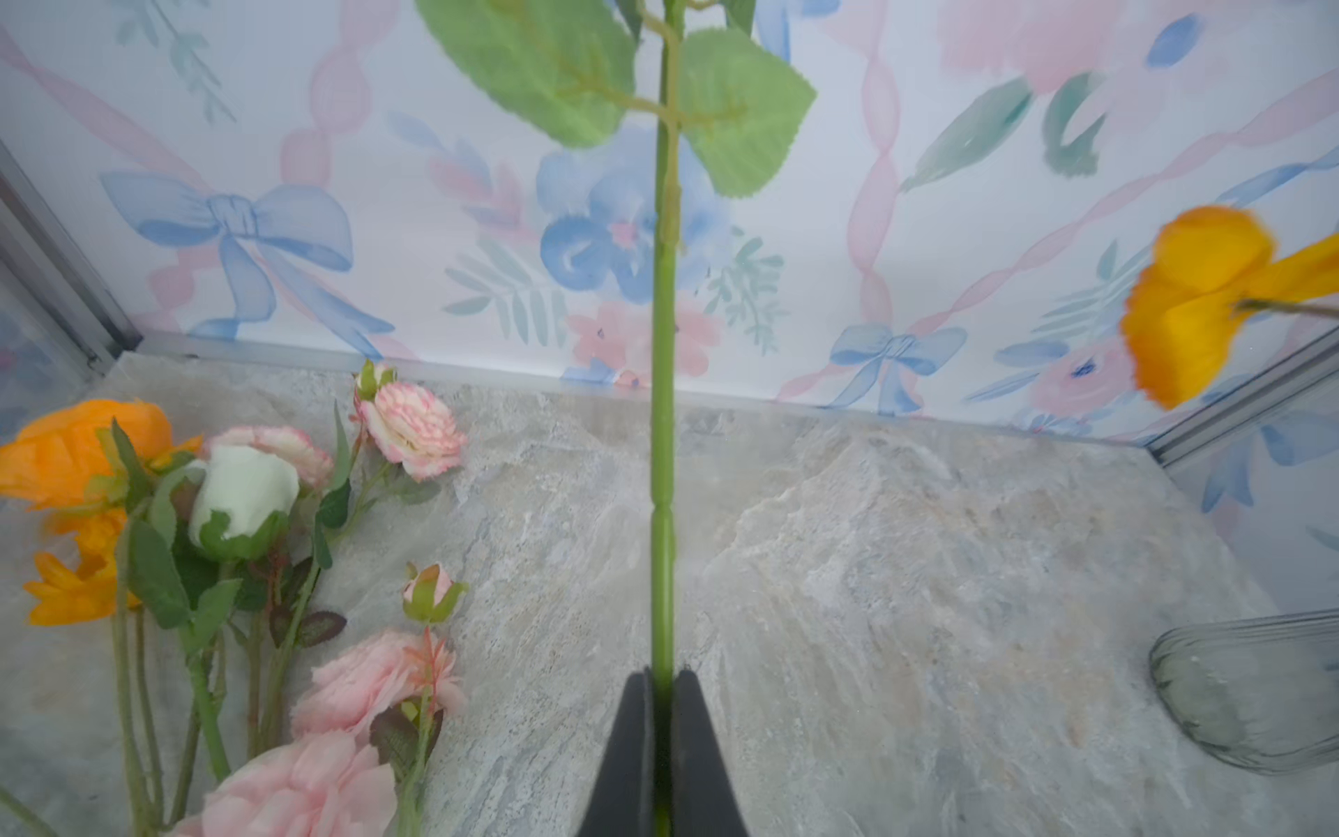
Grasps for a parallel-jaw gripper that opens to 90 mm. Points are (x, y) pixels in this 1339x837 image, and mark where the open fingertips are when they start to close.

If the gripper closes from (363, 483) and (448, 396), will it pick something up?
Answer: Yes

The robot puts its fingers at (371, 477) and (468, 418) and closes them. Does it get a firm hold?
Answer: Yes

